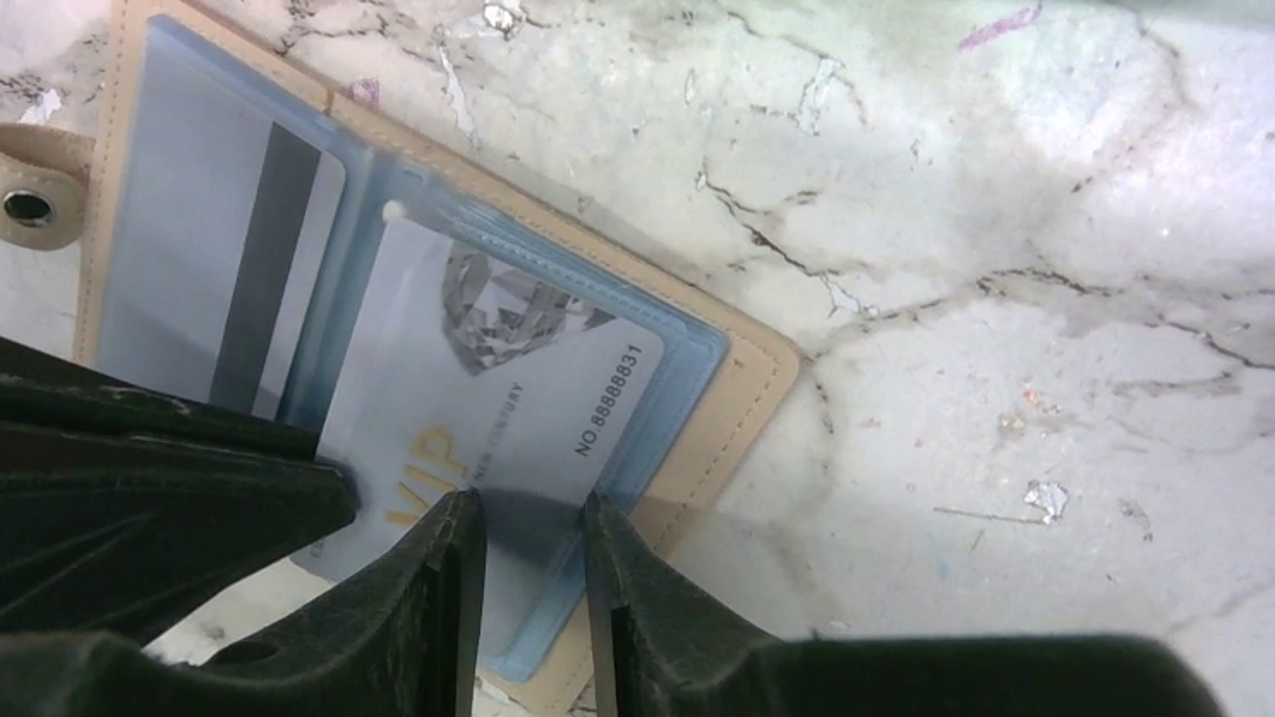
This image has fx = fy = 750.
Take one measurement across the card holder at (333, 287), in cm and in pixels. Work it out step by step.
Real size: about 17.9 cm
Edges: (13, 125), (678, 535)
Apparent size = sqrt((678 - 13)^2 + (535 - 125)^2) = 781 px
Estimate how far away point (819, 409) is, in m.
0.14
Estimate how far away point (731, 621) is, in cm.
8.4
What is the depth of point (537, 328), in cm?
14.0
